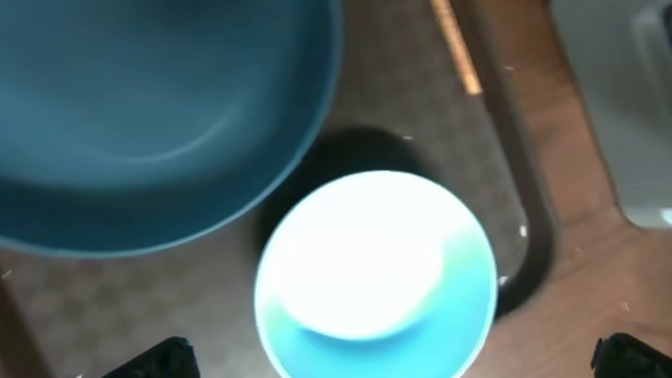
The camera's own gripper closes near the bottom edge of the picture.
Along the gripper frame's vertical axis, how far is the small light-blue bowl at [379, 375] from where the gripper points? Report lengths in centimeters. 13.1 down
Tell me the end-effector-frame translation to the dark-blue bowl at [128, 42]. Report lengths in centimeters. 13.5 left; 3.3 up; 18.1 forward
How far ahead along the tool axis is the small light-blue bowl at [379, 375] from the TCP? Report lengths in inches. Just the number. 4.6
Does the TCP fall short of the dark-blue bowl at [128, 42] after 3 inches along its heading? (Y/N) Y
